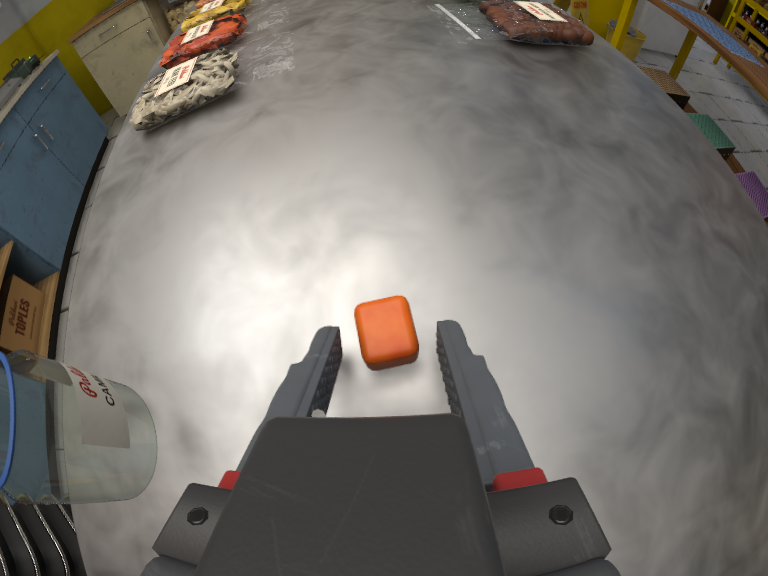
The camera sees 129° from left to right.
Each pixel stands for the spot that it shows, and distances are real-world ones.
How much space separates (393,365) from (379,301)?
3.3 cm

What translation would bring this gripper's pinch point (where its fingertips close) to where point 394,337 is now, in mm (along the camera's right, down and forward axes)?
(3, -2, -8)

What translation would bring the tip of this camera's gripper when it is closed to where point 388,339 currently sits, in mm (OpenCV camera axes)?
(0, -1, -9)

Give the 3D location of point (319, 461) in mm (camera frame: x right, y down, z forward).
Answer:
(-8, 22, 39)

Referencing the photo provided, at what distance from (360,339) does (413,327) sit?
0.03 meters

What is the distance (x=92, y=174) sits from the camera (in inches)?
62.32

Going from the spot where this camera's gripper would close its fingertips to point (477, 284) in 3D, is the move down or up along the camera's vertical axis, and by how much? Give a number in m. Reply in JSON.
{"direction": "up", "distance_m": 0.027}

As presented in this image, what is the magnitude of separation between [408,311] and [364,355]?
0.03m

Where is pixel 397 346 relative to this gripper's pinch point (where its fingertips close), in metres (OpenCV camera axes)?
(0.004, 0.002, -0.010)

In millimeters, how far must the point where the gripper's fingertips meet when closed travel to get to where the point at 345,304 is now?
41

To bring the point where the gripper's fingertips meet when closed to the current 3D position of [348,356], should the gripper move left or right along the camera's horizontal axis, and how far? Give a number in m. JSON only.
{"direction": "left", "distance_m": 0.022}

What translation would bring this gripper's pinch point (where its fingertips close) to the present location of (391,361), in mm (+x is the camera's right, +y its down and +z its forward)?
(1, 10, -7)

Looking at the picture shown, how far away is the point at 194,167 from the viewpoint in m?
0.26

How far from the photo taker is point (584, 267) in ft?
0.64

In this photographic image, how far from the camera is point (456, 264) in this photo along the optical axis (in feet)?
0.66

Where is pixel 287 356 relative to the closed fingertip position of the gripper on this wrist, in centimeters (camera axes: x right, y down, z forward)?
(-5.7, 1.3, 1.8)

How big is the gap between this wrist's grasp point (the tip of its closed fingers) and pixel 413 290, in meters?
0.04

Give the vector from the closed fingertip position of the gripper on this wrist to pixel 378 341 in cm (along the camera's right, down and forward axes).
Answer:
(-0.5, 0.0, -0.9)

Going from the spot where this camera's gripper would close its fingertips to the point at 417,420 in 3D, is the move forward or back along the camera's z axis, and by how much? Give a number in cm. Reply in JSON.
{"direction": "back", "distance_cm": 12.1}

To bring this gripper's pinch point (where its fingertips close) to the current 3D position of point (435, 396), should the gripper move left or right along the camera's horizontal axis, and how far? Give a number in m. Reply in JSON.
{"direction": "right", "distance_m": 0.024}
